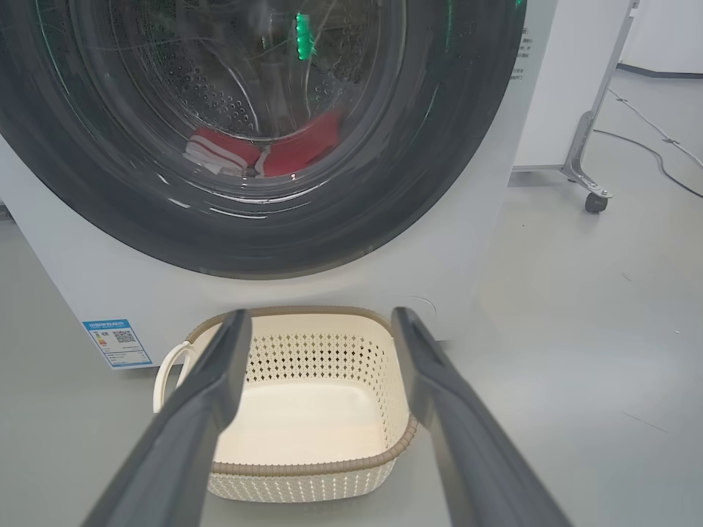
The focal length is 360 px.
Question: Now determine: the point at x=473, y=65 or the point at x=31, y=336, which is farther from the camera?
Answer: Farther: the point at x=31, y=336

